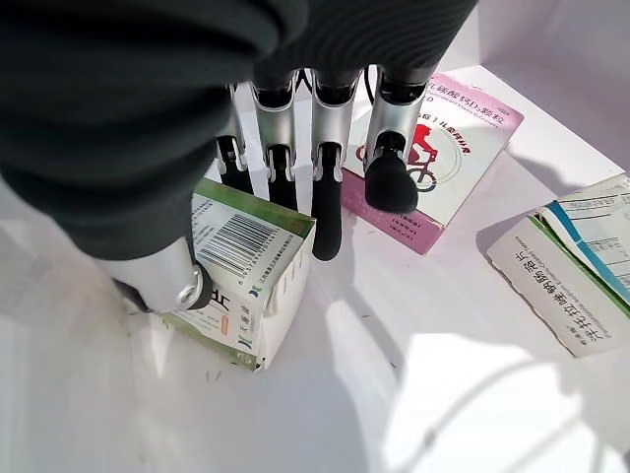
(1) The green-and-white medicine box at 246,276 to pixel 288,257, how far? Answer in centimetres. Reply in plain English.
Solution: The straight-line distance between the green-and-white medicine box at 246,276 and pixel 288,257 is 1.6 centimetres.
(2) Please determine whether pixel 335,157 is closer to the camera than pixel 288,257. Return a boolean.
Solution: false
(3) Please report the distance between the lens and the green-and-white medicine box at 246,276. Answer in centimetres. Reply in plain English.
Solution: The depth of the green-and-white medicine box at 246,276 is 9.9 centimetres.
